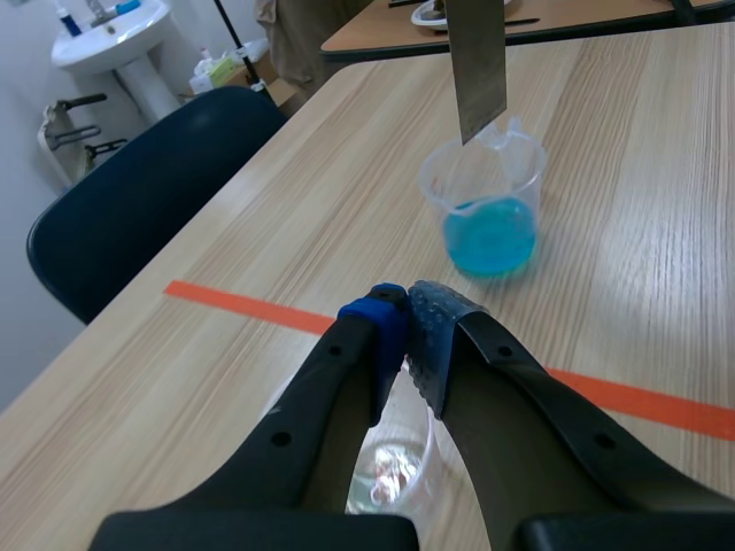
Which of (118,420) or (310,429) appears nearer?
(310,429)

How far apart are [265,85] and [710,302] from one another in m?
2.06

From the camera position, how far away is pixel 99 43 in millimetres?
2012

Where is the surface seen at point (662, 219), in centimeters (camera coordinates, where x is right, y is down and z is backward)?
(23.4, -5.3, -36.0)

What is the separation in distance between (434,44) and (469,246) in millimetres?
542

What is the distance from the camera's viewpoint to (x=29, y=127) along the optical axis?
1.81 meters

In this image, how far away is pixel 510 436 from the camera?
8.5cm

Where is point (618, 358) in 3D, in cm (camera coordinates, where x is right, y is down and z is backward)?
(16.2, 4.8, -29.4)

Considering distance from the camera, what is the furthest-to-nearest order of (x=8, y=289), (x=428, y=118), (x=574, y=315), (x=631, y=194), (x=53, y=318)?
(x=53, y=318), (x=8, y=289), (x=428, y=118), (x=631, y=194), (x=574, y=315)

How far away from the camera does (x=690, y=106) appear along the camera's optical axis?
1.461ft

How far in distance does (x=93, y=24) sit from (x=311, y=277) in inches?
94.70

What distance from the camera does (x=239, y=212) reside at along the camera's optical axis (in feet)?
1.88

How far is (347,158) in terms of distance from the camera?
0.58m

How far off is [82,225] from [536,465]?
2.100 ft

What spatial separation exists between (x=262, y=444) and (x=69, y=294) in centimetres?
58.3

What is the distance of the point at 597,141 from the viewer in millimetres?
451

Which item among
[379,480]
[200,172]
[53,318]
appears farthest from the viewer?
[53,318]

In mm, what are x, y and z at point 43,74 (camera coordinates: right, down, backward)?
(-1420, -916, -1936)

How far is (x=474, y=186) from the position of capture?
15.74 inches

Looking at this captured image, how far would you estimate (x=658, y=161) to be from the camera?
406mm

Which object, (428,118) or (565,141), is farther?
(428,118)

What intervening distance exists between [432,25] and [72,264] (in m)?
0.67

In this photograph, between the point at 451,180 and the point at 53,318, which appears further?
the point at 53,318
